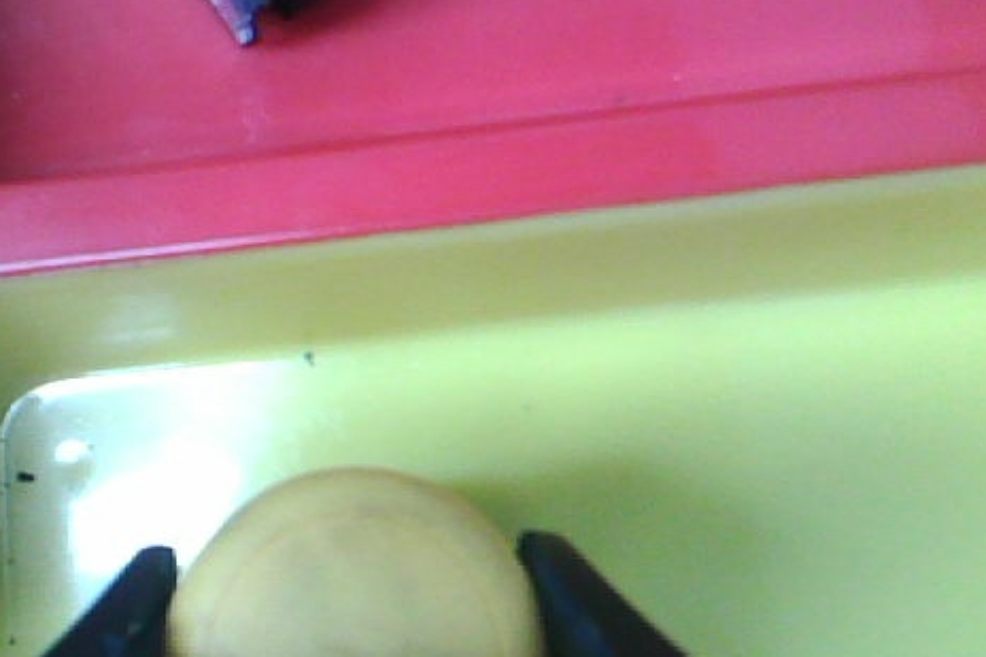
Question: In this wrist camera shot, should the yellow plastic tray at (759, 394) be moved to the right or to the left to line up with the gripper?
Answer: left

Question: which direction does the red tray at (585, 30) need to be dragged to reach the yellow plastic tray at (759, 394), right or left?
Answer: right

Question: From the red tray at (585, 30), is the yellow plastic tray at (759, 394) down or up in the frame?
Answer: down

